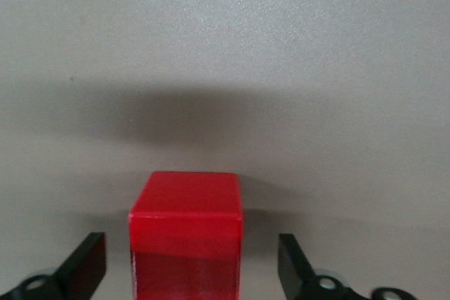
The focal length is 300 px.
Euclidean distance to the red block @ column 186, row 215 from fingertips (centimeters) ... 4.3
